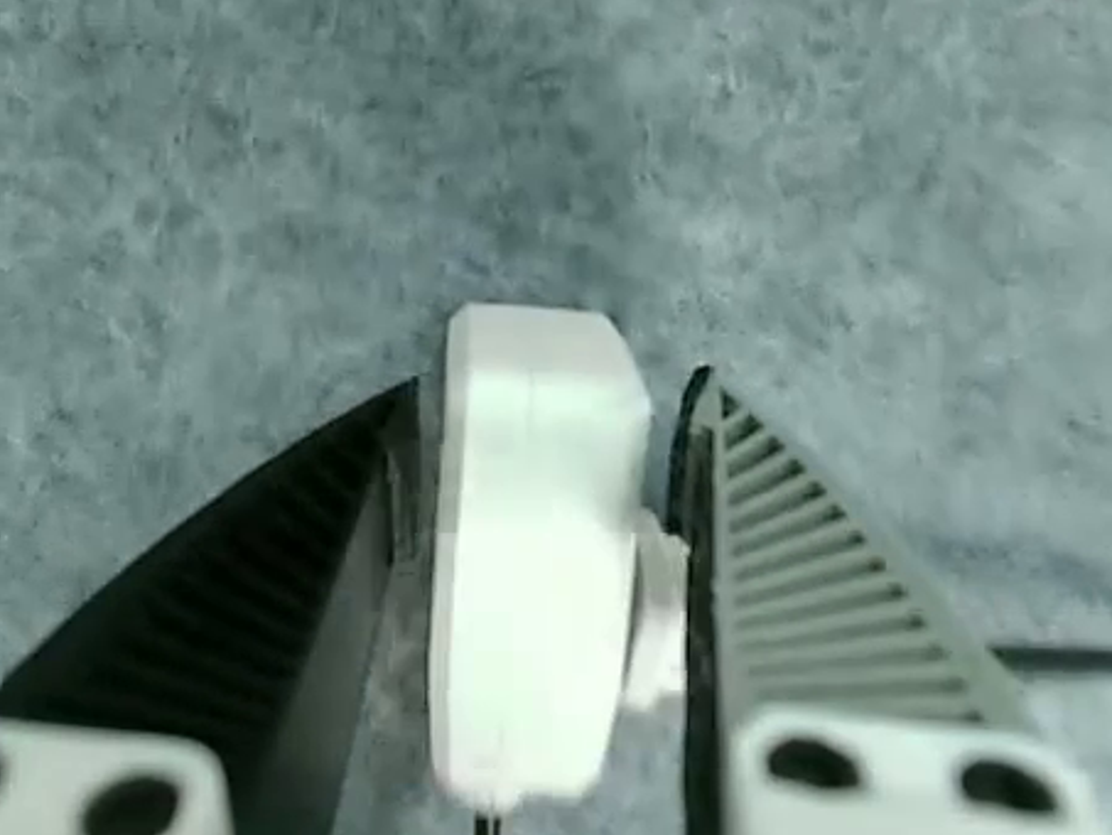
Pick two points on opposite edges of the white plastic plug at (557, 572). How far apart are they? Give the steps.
Actual size ≈ 5.2 cm
Edge pixels: (551, 796), (565, 310)
Size in pixels = √((565 - 551)² + (796 - 310)²) = 486 px
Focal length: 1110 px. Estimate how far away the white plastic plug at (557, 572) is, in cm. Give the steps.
Distance from the camera = focal length · actual size / size in pixels = 1110 · 5.2 / 486 = 11.9 cm
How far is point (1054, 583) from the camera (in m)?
0.135
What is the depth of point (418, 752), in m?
0.147
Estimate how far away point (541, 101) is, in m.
0.127
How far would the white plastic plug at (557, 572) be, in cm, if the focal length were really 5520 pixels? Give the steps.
Distance from the camera = focal length · actual size / size in pixels = 5520 · 5.2 / 486 = 59.1 cm
